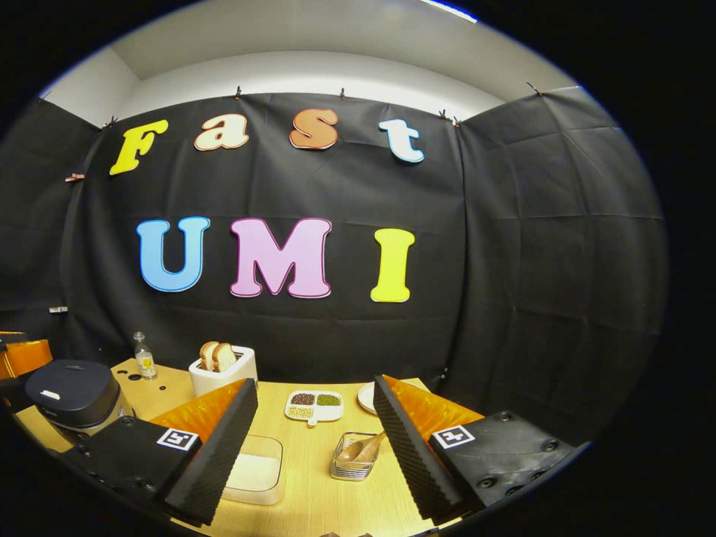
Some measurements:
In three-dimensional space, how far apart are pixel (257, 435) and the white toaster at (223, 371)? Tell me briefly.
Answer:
Straight-line distance, pixel (257, 435) to the white toaster at (223, 371): 20.2cm.
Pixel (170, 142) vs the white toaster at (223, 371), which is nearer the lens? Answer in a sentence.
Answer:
Of pixel (170, 142) and the white toaster at (223, 371), nearest the camera position is the white toaster at (223, 371).
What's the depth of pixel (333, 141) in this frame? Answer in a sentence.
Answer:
Measured from the camera, pixel (333, 141) is 88.2cm away.
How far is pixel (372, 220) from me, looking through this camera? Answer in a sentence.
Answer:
From the viewpoint of this photo, pixel (372, 220) is 89.8cm away.
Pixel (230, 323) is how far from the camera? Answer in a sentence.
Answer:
Pixel (230, 323) is at a depth of 72.5cm.
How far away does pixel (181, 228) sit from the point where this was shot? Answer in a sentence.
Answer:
Pixel (181, 228) lies at roughly 68.2cm from the camera.
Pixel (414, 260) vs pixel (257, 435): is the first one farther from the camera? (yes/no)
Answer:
Yes.
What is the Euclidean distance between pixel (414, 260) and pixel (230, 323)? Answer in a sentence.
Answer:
The actual distance between pixel (414, 260) and pixel (230, 323) is close to 74.2cm.
